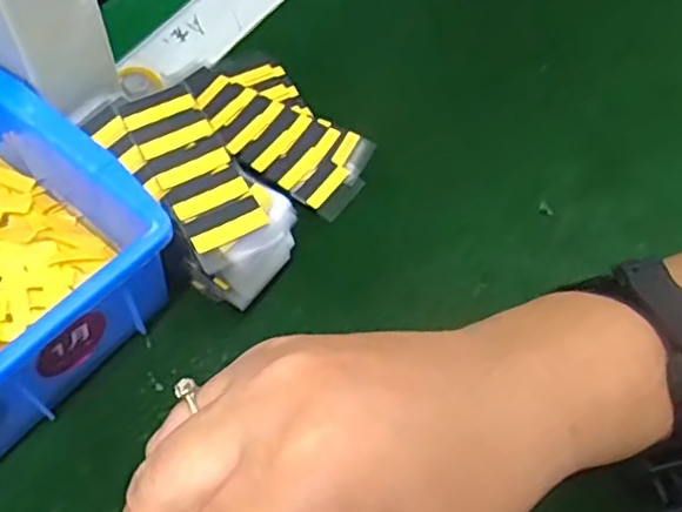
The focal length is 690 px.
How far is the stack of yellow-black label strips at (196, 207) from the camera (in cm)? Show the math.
Opposite edges: (106, 99), (272, 279)
Real size: about 10.5 cm
Apparent size = sqrt((272 - 106)^2 + (279 - 99)^2) = 245 px
Depth = focal length * real size / apparent size = 690 * 10.5 / 245 = 29.6 cm
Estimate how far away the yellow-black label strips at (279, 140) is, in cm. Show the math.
Opposite edges: (201, 68), (355, 197)
Real size: about 10.1 cm
Apparent size = sqrt((355 - 201)^2 + (197 - 68)^2) = 201 px
Depth = focal length * real size / apparent size = 690 * 10.1 / 201 = 34.7 cm
